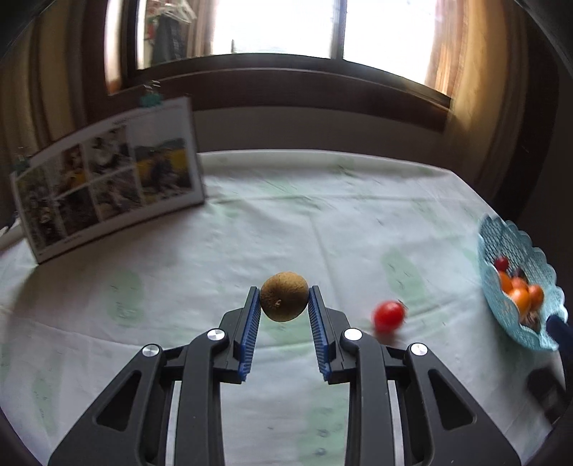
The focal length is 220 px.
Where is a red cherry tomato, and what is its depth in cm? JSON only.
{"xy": [388, 315], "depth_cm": 14.7}
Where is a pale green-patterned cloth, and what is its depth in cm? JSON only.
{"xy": [322, 222], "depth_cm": 25.1}
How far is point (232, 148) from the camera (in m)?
0.589
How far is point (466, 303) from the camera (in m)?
0.170
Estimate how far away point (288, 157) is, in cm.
34.0
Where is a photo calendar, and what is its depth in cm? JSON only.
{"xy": [107, 172], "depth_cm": 19.0}
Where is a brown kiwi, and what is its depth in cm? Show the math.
Location: (284, 296)
Edges: (259, 297), (308, 297)
Size in pixels = 308 - 259 = 49 px
Physical size ≈ 2.6 cm
Depth = focal length · physical size / size in pixels = 220 · 2.6 / 49 = 11.7 cm
